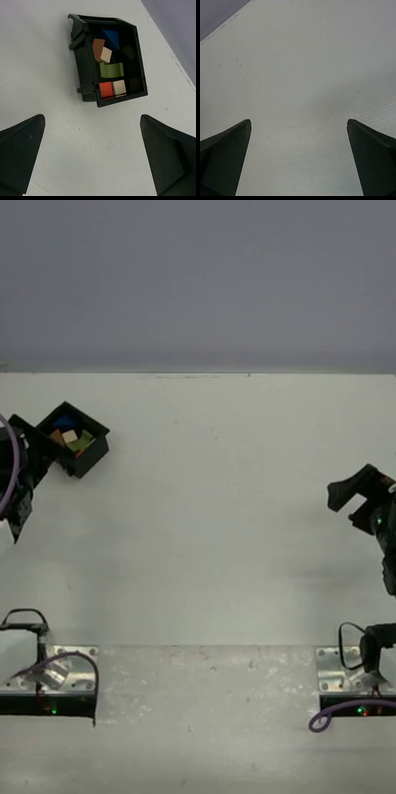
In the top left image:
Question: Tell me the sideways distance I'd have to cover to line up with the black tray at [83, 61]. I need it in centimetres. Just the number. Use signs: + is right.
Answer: -2.2

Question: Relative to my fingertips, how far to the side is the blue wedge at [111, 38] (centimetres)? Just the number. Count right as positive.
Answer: 3.6

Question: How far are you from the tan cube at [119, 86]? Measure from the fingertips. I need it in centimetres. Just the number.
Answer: 20.3

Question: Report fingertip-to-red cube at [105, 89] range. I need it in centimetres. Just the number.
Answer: 17.8

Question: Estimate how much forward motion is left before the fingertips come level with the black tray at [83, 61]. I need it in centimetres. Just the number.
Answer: 16.9

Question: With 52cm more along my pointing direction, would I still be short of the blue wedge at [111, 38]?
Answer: no

